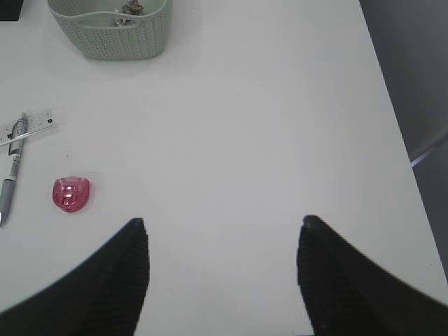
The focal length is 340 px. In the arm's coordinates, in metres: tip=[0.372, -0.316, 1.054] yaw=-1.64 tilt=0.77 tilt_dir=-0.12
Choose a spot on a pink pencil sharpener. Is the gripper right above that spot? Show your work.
Pink pencil sharpener: pixel (71, 194)
Where the gripper would land: (205, 261)
Error right in the image: about -0.155 m
Error up in the image: about 0.075 m
Image right, in the arm's axes = (cos(yaw), sin(yaw)) = (cos(-1.64), sin(-1.64)) = (-0.069, -0.998)
Image up, in the arm's axes = (-sin(yaw), cos(yaw)) = (0.998, -0.069)
Move = error right * image right + error up * image up = -0.155 * (-0.069, -0.998) + 0.075 * (0.998, -0.069) = (0.086, 0.150) m
Target = tip + move = (0.372, -0.316) + (0.086, 0.150) = (0.458, -0.166) m
Length of the move = sqrt(0.086^2 + 0.150^2) = 0.173 m
Lined up (within 0.02 m)? 0.173 >= 0.02, so no
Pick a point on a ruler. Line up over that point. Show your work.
Ruler: pixel (31, 125)
Where the gripper would land: (205, 261)
Error right in the image: about -0.223 m
Error up in the image: about 0.172 m
Image right, in the arm's axes = (cos(yaw), sin(yaw)) = (cos(-1.64), sin(-1.64)) = (-0.069, -0.998)
Image up, in the arm's axes = (-sin(yaw), cos(yaw)) = (0.998, -0.069)
Move = error right * image right + error up * image up = -0.223 * (-0.069, -0.998) + 0.172 * (0.998, -0.069) = (0.187, 0.211) m
Target = tip + move = (0.372, -0.316) + (0.187, 0.211) = (0.559, -0.105) m
Length of the move = sqrt(0.187^2 + 0.211^2) = 0.282 m
Already lined up (within 0.02 m)? 0.282 >= 0.02, so no
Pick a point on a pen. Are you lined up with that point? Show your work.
Pen: pixel (12, 175)
Where the gripper would land: (205, 261)
Error right in the image: about -0.231 m
Error up in the image: about 0.102 m
Image right, in the arm's axes = (cos(yaw), sin(yaw)) = (cos(-1.64), sin(-1.64)) = (-0.069, -0.998)
Image up, in the arm's axes = (-sin(yaw), cos(yaw)) = (0.998, -0.069)
Move = error right * image right + error up * image up = -0.231 * (-0.069, -0.998) + 0.102 * (0.998, -0.069) = (0.118, 0.224) m
Target = tip + move = (0.372, -0.316) + (0.118, 0.224) = (0.490, -0.092) m
Length of the move = sqrt(0.118^2 + 0.224^2) = 0.253 m
Lined up (within 0.02 m)? 0.253 >= 0.02, so no
